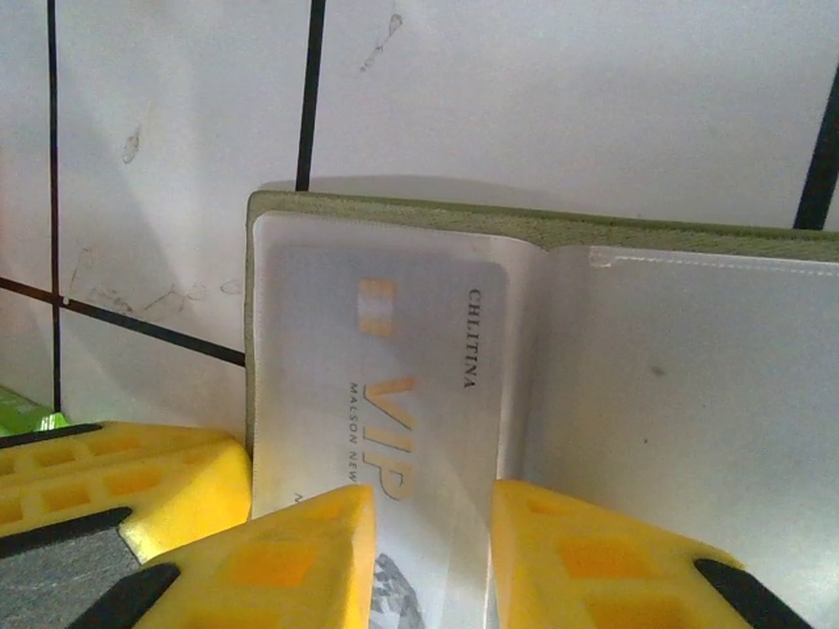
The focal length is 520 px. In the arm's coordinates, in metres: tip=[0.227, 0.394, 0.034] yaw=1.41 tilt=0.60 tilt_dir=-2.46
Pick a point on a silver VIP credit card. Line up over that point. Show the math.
Silver VIP credit card: at (380, 354)
Where the gripper would land: (447, 495)
Offset right in the image ≈ -0.014 m
Offset up in the image ≈ 0.027 m
Image right, in the arm's axes = (cos(yaw), sin(yaw)) = (cos(1.41), sin(1.41)) = (0.160, 0.987)
Image up, in the arm's axes = (-sin(yaw), cos(yaw)) = (-0.987, 0.160)
Move = offset right × image right + offset up × image up = -0.014 × (0.160, 0.987) + 0.027 × (-0.987, 0.160) = (-0.029, -0.009) m
Goal = tip + move = (0.227, 0.394) + (-0.029, -0.009) = (0.198, 0.385) m
Length of the move = √((-0.029)² + (-0.009)²) = 0.030 m
Lined up to begin with (within 0.02 m)? 0.030 ≥ 0.02, so no
